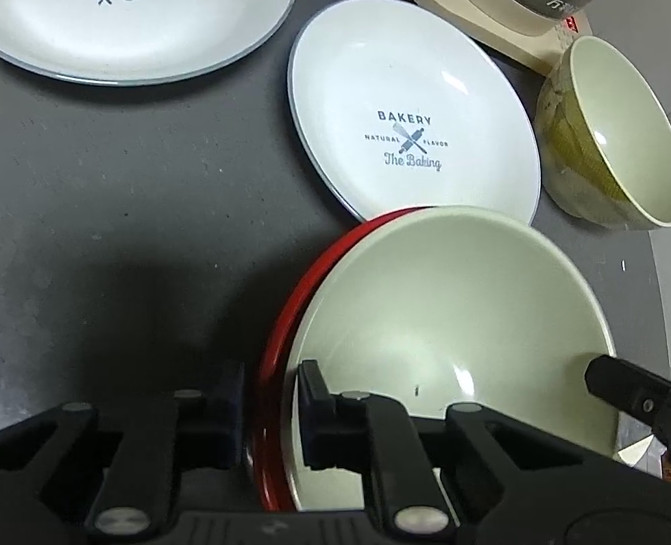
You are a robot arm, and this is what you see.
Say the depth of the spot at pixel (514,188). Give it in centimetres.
30.8 centimetres from the camera.
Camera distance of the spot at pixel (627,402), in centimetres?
Maybe 17.3 centimetres.
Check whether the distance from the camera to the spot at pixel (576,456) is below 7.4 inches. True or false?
true
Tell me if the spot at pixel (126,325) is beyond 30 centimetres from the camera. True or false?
false
